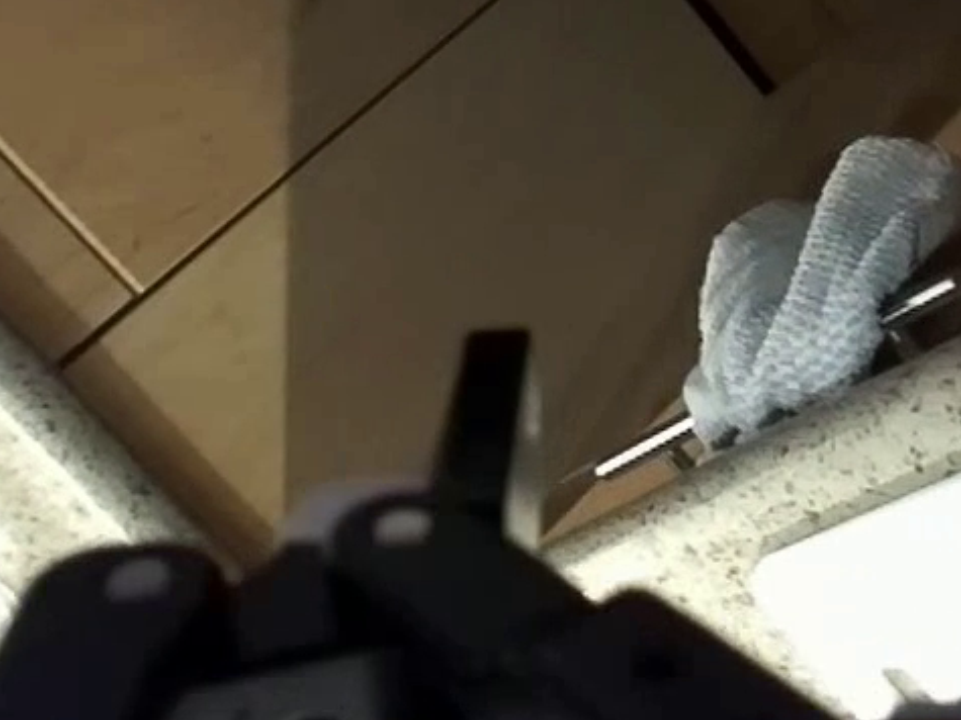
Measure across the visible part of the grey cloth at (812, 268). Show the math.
Real size ≈ 16.0 cm
Edges: (705, 440), (896, 137)
Apparent size = sqrt((896 - 705)^2 + (440 - 137)^2) = 358 px
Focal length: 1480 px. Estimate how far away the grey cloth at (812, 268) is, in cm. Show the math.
Depth = focal length * real size / apparent size = 1480 * 16.0 / 358 = 66.1 cm
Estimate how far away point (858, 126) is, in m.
0.980
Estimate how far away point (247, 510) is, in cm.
74.6
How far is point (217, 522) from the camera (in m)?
0.731
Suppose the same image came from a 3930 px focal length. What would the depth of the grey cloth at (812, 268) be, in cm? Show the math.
Depth = focal length * real size / apparent size = 3930 * 16.0 / 358 = 175.6 cm
